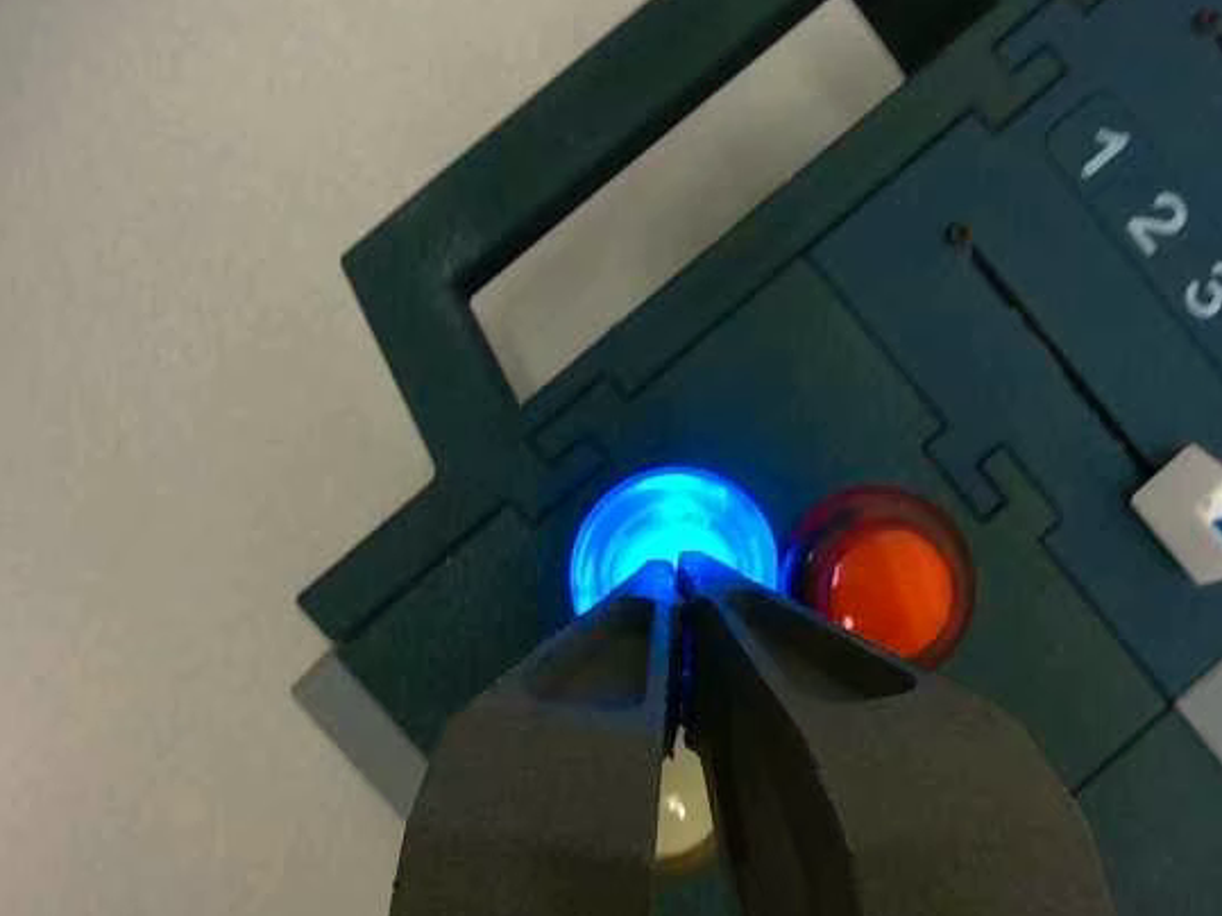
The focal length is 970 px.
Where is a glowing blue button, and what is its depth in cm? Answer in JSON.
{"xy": [667, 524], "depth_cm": 15.0}
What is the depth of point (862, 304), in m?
0.157
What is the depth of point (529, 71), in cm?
24.0
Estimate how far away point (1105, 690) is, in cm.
16.1
